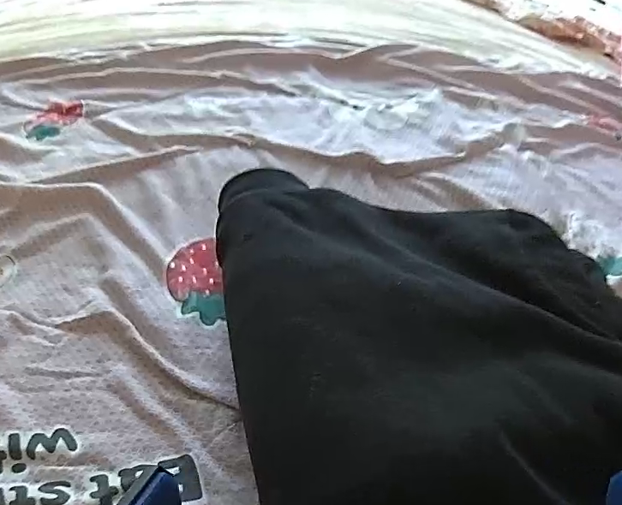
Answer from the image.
> Distance of point (145,164) from the lens?
40.0 centimetres
> Check if point (272,469) is closer to camera than point (87,446).
Yes
> Find the distance between point (379,27) and the camera.
73.0 centimetres
> Point (9,311) is how far from the camera?
28.1 centimetres
> Find the depth of point (26,415).
23.3 centimetres
> What's the z-distance of point (254,80) from the camera?
52.3 centimetres
> How far is point (272,469) from point (379,27)?
69.8 centimetres
